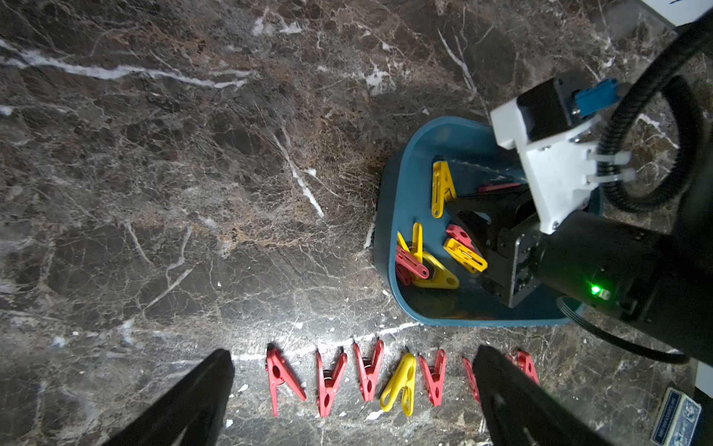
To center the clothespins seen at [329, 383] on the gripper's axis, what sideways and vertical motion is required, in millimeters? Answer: Translate 21mm to the left and 159mm down.
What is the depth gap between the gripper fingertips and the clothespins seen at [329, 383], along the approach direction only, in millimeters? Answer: Approximately 87mm.
